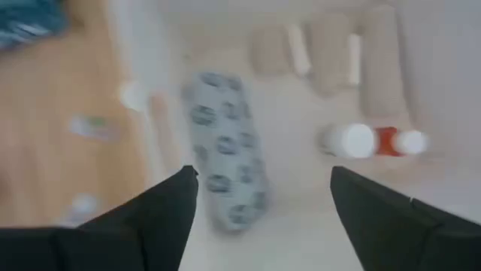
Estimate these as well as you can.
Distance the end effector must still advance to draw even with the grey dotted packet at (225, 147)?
16.1 centimeters
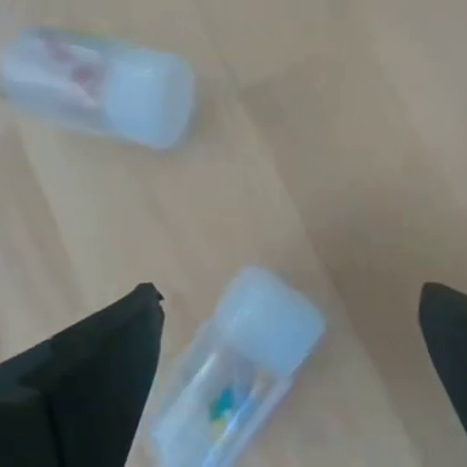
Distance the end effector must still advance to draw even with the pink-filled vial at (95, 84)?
4.9 centimeters
